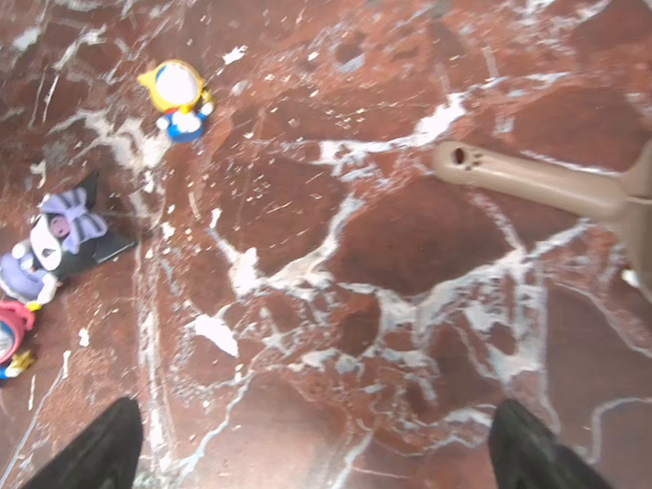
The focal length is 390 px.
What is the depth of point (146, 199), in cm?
23.2
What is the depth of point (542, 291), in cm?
18.9
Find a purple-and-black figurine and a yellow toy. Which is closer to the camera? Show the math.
Purple-and-black figurine: pixel (74, 241), depth: about 19.5 cm
Yellow toy: pixel (183, 101), depth: about 22.4 cm
Comparison: 19.5 < 22.4
Answer: purple-and-black figurine
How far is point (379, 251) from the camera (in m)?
0.205
